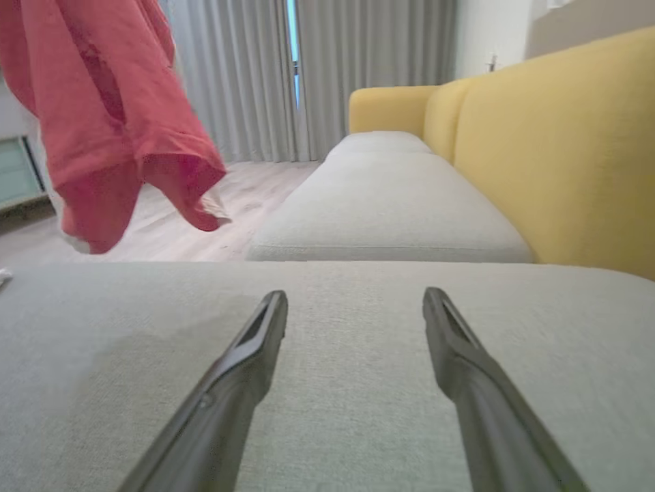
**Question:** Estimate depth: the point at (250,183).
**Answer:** Approx. 277.9 cm.

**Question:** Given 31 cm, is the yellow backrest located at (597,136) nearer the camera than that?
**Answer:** Nope.

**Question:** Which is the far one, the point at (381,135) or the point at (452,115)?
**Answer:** The point at (381,135).

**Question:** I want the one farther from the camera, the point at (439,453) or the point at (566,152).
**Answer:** The point at (566,152).

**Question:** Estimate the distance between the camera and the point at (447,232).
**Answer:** Approx. 61.9 cm.

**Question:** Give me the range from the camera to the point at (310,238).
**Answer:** Approx. 64.6 cm.

